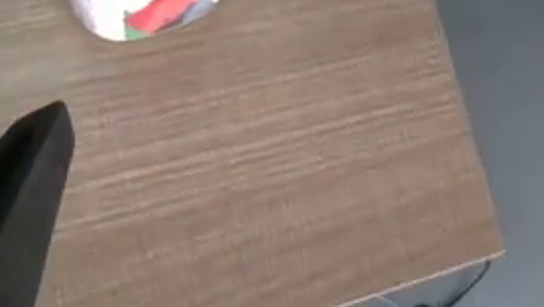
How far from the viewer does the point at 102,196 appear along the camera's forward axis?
0.269 m

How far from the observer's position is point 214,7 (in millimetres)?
287

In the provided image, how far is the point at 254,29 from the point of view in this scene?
0.290 m

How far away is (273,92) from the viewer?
0.947 feet

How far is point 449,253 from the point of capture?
29.8cm

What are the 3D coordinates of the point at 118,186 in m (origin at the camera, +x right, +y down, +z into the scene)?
(-0.063, 0.013, 0.271)

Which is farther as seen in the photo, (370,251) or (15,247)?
(370,251)

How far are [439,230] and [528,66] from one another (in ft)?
2.872

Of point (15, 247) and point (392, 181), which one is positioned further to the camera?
point (392, 181)

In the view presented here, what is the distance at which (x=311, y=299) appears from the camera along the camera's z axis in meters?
0.283

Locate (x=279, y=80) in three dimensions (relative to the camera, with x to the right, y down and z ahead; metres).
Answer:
(0.003, -0.032, 0.290)

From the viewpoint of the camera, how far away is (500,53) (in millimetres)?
1076

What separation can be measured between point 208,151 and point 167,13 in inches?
2.59

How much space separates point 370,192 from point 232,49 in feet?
0.285

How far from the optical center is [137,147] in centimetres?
27.4

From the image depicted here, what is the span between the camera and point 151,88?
0.278 m

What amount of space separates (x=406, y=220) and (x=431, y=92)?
0.197ft

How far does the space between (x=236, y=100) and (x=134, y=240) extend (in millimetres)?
72

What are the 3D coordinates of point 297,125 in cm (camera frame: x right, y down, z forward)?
(1.1, -1.2, 28.9)

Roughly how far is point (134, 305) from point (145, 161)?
59 millimetres

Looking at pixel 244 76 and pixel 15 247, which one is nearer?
pixel 15 247
